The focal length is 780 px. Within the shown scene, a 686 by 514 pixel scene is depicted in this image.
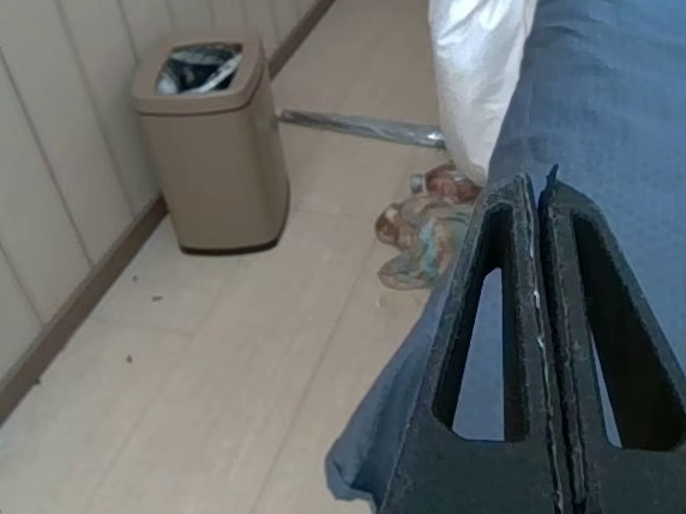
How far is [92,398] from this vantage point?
937 millimetres

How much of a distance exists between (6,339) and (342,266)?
0.396 meters

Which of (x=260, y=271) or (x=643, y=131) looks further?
(x=260, y=271)

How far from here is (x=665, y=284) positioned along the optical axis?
34.4 cm

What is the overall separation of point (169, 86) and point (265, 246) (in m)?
0.243

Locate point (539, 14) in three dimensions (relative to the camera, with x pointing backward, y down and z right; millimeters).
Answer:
(-598, -191, 153)

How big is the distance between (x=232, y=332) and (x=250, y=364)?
2.35 inches

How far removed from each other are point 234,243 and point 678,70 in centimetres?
73.3

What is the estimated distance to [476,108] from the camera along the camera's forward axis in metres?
0.947

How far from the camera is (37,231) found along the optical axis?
95.9cm

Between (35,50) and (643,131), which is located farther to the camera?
(35,50)

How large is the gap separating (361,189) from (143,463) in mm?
492

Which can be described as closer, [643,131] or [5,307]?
[643,131]

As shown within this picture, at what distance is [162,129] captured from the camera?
99.7cm

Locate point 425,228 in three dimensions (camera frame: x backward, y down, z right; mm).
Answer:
(-1077, -39, 111)

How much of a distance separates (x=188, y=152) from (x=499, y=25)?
1.363 feet

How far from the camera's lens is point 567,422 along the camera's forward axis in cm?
8.3

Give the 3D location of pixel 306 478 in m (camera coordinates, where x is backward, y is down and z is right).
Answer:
(-0.832, 0.230, -0.038)

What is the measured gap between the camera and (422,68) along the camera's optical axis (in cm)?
143.5

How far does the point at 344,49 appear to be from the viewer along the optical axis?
1.495 meters

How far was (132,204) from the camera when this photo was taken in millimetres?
1116
